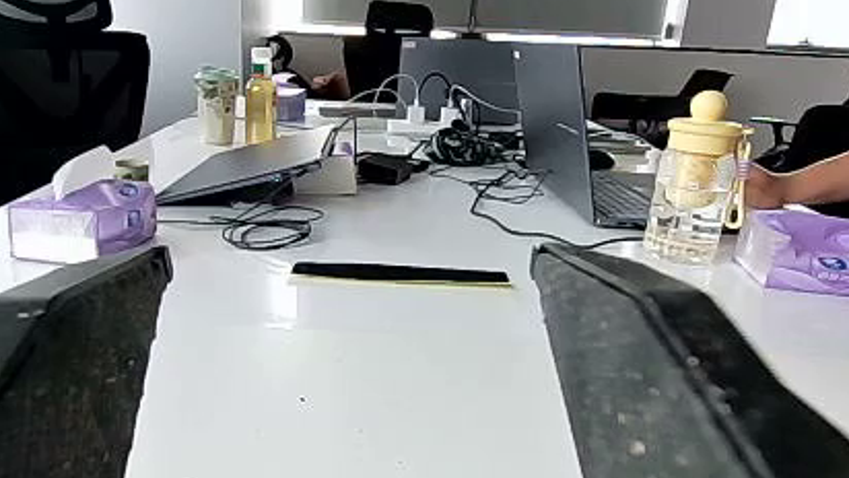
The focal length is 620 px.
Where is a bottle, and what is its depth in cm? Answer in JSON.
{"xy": [699, 180], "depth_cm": 66.2}
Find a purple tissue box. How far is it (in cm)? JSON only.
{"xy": [796, 252], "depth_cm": 61.9}
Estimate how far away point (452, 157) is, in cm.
109.8
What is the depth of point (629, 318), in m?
0.070
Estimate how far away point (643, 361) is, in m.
0.067
